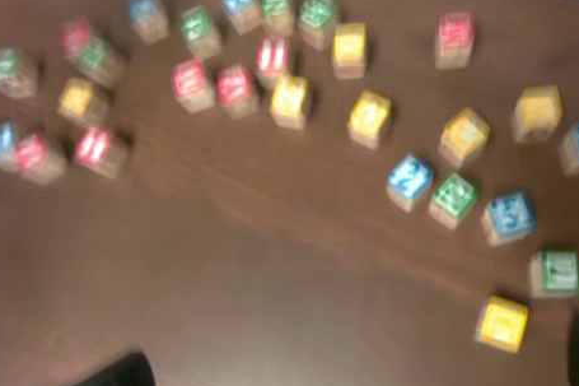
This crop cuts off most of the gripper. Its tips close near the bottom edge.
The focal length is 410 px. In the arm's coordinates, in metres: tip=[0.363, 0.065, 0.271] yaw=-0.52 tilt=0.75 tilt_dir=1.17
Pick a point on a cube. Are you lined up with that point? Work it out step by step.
Cube: at (457, 193)
Spot straight below the gripper: (386, 360)
Offset right in the image ≈ 0.066 m
Offset up in the image ≈ 0.139 m
Image right, in the arm's axes = (cos(yaw), sin(yaw)) = (cos(-0.52), sin(-0.52)) = (0.868, -0.497)
Image up, in the arm's axes = (-sin(yaw), cos(yaw)) = (0.497, 0.868)
Move = offset right × image right + offset up × image up = 0.066 × (0.868, -0.497) + 0.139 × (0.497, 0.868) = (0.126, 0.088) m
New position = tip + move = (0.363, 0.065) + (0.126, 0.088) = (0.489, 0.153) m
Distance to move = √(0.126² + 0.088²) = 0.154 m
Lined up (within 0.02 m)? 0.154 ≥ 0.02, so no
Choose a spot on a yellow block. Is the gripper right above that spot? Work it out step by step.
Yellow block: at (502, 325)
Spot straight below the gripper: (386, 360)
Offset right in the image ≈ 0.094 m
Offset up in the image ≈ 0.027 m
Image right, in the arm's axes = (cos(yaw), sin(yaw)) = (cos(-0.52), sin(-0.52)) = (0.868, -0.497)
Image up, in the arm's axes = (-sin(yaw), cos(yaw)) = (0.497, 0.868)
Move = offset right × image right + offset up × image up = 0.094 × (0.868, -0.497) + 0.027 × (0.497, 0.868) = (0.095, -0.023) m
New position = tip + move = (0.363, 0.065) + (0.095, -0.023) = (0.458, 0.042) m
Distance to move = √(0.095² + (-0.023)²) = 0.098 m
Lined up (within 0.02 m)? 0.098 ≥ 0.02, so no
